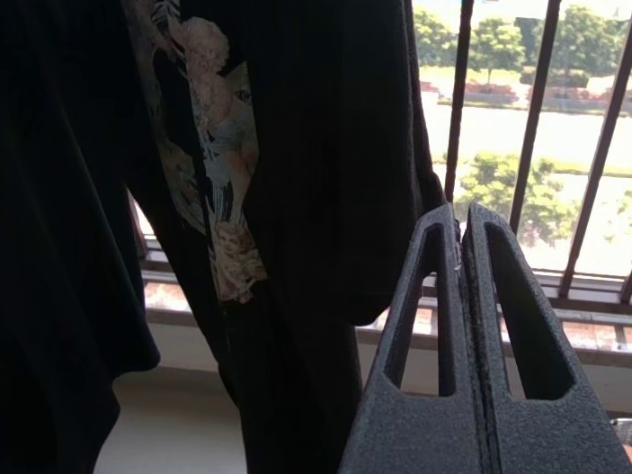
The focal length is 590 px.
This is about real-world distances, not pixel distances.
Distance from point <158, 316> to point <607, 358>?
About 0.98 metres

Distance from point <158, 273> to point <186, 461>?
About 0.44 metres

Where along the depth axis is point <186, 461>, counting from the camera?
About 1.39 metres

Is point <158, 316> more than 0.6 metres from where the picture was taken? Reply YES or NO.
YES

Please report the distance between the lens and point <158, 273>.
About 1.38 metres

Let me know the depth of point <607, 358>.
About 1.17 metres

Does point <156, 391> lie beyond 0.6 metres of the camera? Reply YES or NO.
YES

